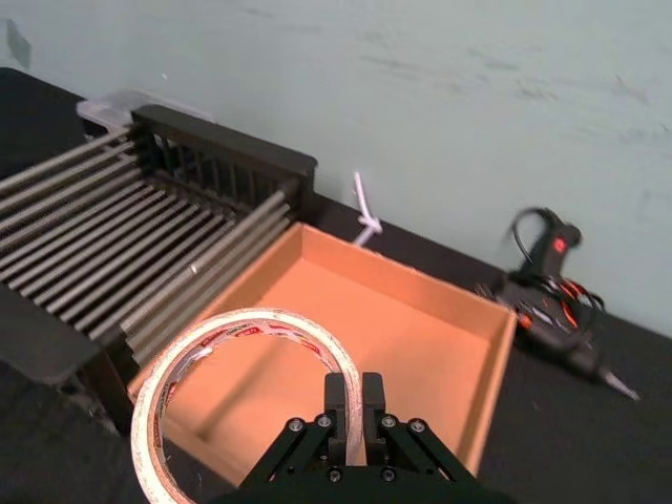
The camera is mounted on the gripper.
> What distance is the spot at pixel (630,152) from the camera at, in metres? Roughly is fine.
0.31 m
> If I'm looking through this camera, how far away is the spot at pixel (375,264), in metres? Roughly is fine.
0.36 m
> Is the spot at pixel (144,352) in front of the spot at pixel (481,179), as seen from the camera? Return a boolean.
true
> In this image, which is closer: the spot at pixel (270,23) or the spot at pixel (587,35)?
the spot at pixel (587,35)
> How far is the spot at pixel (440,231) from me, looking through this camera, in metres? Roughly is fine.
0.44 m
> If I drew a straight line from the spot at pixel (144,352) to the spot at pixel (440,231), how long would it be, in metres? Roughly is fine.
0.31 m
> How far would I have to move to get from the spot at pixel (481,179) to the spot at pixel (270,23) in a straight line, in metres? Roughly is fine.
0.26 m
